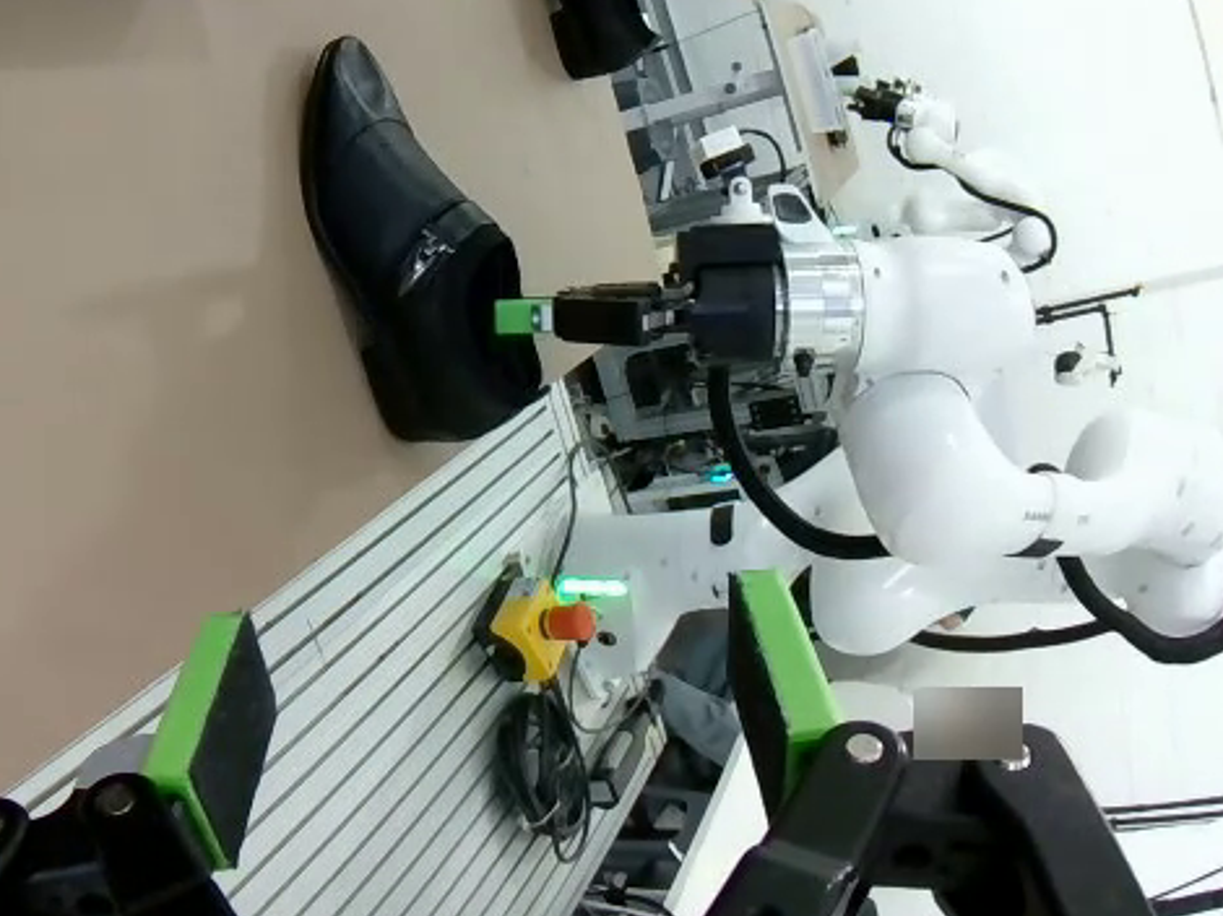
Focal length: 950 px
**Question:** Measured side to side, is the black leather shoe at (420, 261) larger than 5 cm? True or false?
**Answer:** true

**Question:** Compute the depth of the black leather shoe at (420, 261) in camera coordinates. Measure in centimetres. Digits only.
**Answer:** 56.3

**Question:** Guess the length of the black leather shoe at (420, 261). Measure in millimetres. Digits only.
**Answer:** 271

